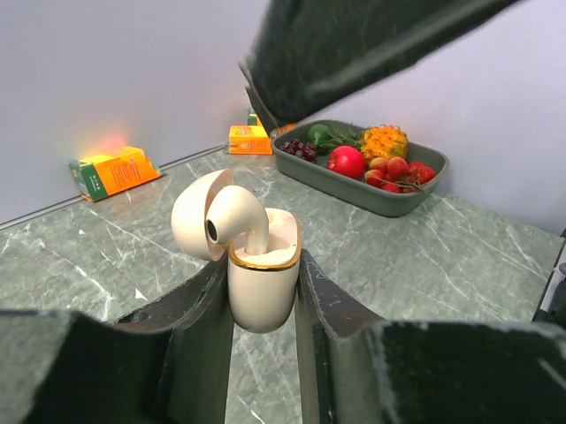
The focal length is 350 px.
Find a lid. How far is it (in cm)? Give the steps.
Location: (193, 202)
Edges: (196, 257), (204, 175)
Apparent size = √((204 - 196)² + (257 - 175)²) = 82 px
Actual size ≈ 2.5 cm
Depth = focal length × actual size / apparent size = 350 × 2.5 / 82 = 10.7 cm
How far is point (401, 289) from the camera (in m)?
0.508
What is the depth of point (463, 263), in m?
0.559
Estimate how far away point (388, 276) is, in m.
0.528
